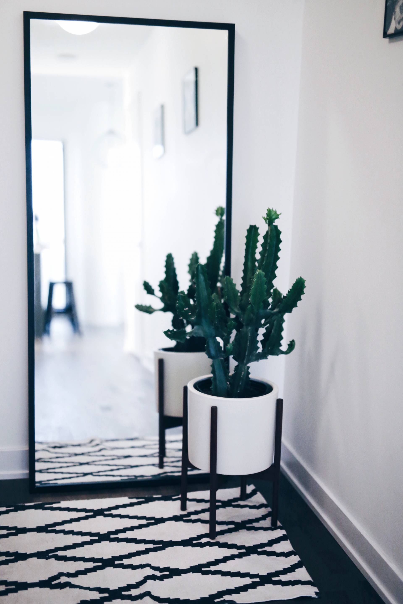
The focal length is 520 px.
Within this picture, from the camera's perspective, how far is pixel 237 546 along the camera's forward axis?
5.45 feet

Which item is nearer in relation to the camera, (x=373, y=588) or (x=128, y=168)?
(x=373, y=588)

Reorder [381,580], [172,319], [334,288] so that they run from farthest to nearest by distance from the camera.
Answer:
[172,319], [334,288], [381,580]

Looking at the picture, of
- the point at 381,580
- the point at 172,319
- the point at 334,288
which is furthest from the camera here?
the point at 172,319

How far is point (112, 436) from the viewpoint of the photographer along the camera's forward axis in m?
2.26

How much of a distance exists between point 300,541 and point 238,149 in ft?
4.73

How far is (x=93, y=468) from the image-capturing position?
212 cm

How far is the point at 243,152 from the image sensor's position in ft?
6.72

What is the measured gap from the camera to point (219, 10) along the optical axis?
6.38 ft

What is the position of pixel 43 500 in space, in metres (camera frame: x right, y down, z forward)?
(-0.59, 0.74, 1.93)

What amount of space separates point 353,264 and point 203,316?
501 mm

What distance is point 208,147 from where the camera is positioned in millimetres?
2092

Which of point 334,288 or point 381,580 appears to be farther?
point 334,288

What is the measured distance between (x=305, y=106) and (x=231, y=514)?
5.07 feet

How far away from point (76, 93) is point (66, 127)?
15 cm

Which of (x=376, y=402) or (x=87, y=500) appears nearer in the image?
(x=376, y=402)

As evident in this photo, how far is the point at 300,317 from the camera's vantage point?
2.05 meters

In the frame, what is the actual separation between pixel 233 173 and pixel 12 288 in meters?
0.97

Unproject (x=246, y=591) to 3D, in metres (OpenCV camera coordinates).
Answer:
(0.13, 0.81, 1.46)

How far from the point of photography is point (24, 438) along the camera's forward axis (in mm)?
2078

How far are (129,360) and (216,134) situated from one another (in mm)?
1043

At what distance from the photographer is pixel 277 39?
200cm

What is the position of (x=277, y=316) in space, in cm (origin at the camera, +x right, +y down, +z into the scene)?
(26, 5, 174)
